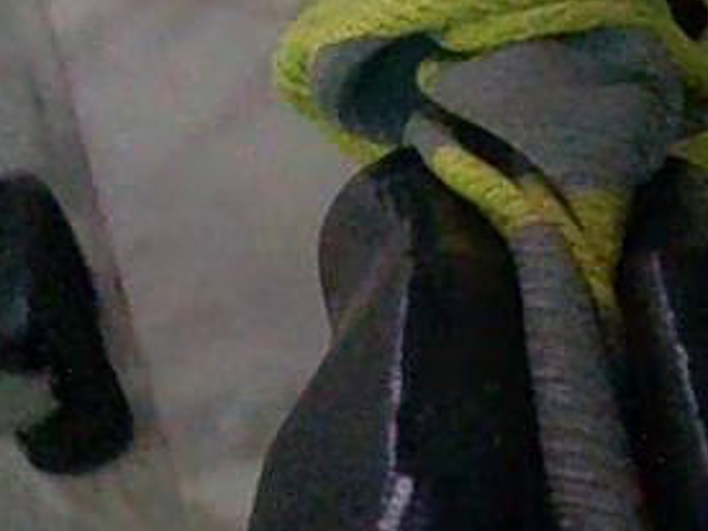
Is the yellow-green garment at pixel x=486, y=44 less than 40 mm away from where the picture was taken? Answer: nope
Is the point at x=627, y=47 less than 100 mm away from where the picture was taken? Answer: yep
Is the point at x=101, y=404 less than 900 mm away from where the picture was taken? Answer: yep
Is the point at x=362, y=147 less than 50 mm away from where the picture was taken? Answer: nope
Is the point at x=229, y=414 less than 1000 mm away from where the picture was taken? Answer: yep
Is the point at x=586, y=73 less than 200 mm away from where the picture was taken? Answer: yep
